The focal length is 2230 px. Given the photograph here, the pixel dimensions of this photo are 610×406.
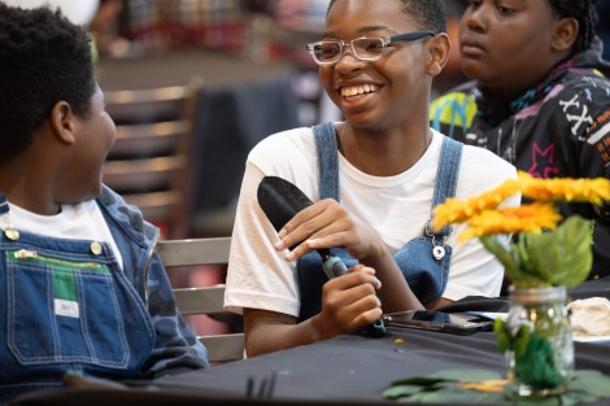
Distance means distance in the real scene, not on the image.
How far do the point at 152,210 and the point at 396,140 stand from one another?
3.05 m

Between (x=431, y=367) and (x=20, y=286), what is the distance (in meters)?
0.62

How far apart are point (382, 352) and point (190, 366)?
1.44ft

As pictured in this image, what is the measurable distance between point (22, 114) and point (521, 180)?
93cm

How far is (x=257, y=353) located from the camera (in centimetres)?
340

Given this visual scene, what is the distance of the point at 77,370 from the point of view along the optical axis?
3031 mm

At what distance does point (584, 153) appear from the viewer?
4.21 m

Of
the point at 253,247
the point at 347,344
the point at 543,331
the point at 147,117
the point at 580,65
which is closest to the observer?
the point at 543,331

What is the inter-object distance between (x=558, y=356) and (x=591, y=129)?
182 centimetres

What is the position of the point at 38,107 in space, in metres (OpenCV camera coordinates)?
(-0.38, -0.14, 3.21)

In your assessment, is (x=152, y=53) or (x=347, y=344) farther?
(x=152, y=53)

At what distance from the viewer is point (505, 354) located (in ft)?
8.42

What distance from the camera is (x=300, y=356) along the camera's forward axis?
9.32 feet

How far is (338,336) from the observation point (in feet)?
10.0

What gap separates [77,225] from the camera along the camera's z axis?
322 centimetres

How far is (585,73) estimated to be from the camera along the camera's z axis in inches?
178

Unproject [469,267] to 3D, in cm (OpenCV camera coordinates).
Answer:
(26, 10, 355)

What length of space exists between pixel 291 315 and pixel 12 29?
64cm

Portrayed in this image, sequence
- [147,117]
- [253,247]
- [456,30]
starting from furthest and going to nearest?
[456,30]
[147,117]
[253,247]

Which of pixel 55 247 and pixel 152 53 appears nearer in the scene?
pixel 55 247

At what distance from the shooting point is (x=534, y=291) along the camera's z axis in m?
2.45

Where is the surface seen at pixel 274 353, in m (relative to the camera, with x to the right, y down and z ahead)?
(-0.04, 0.20, 2.89)
